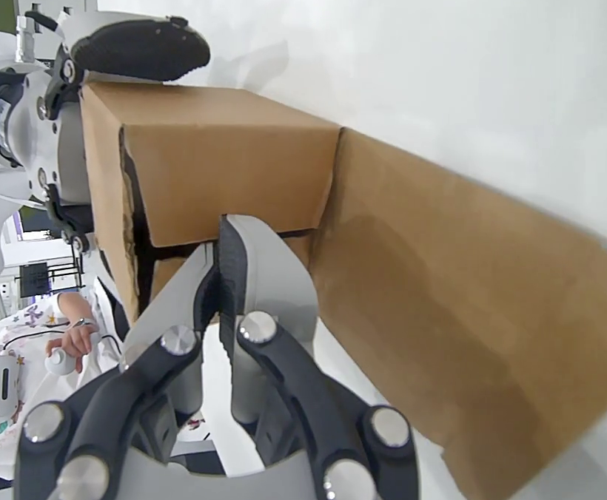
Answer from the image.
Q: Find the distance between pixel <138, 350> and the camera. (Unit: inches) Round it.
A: 3 in
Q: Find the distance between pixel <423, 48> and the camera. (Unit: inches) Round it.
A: 4 in
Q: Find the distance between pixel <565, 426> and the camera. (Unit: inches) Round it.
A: 4 in
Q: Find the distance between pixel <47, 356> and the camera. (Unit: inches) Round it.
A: 30 in
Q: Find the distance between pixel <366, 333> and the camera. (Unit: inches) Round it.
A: 5 in
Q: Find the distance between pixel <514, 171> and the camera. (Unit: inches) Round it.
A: 3 in
